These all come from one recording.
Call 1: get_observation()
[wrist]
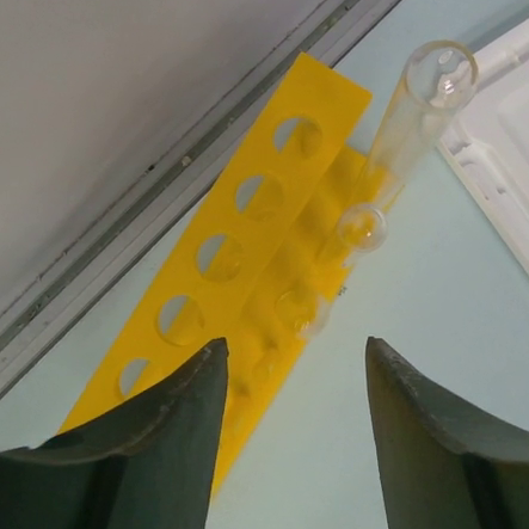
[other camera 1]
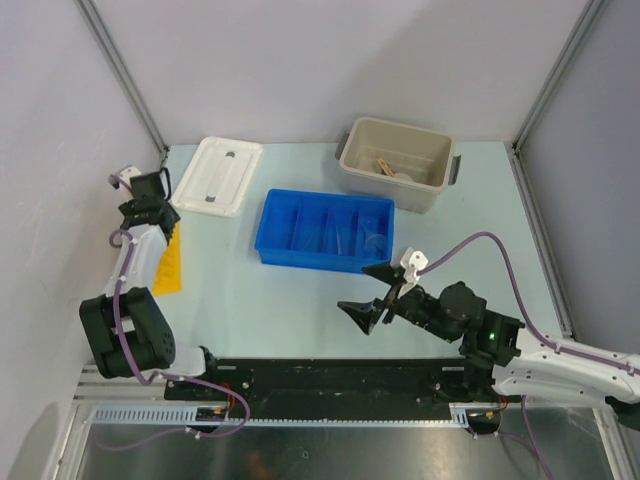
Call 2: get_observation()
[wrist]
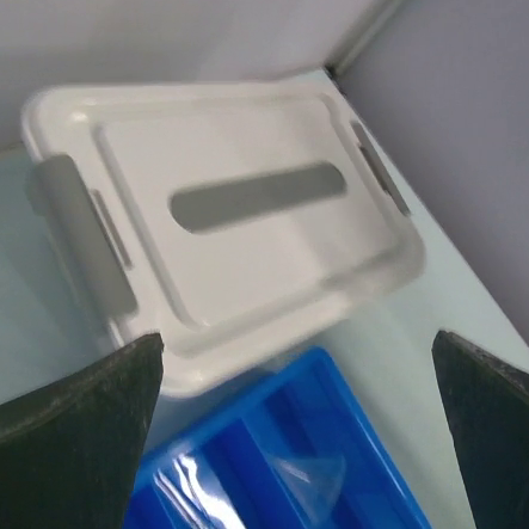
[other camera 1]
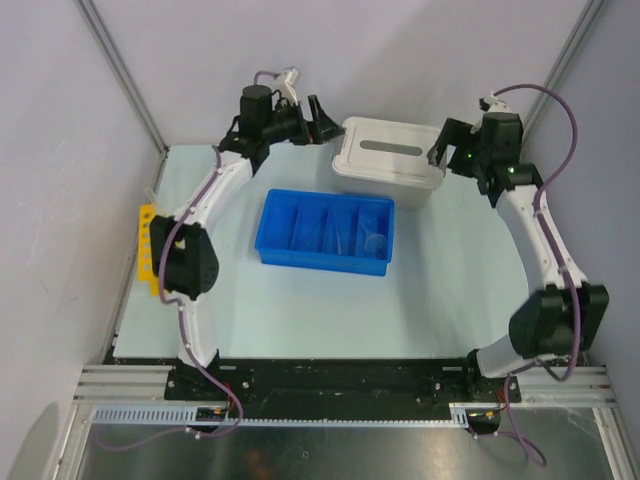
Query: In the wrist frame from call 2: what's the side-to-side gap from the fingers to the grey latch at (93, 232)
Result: left 12.1 centimeters
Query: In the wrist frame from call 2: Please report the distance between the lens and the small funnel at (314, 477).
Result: 43.4 centimeters
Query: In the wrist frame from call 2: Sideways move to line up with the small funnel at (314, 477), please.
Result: right 1.5 centimeters
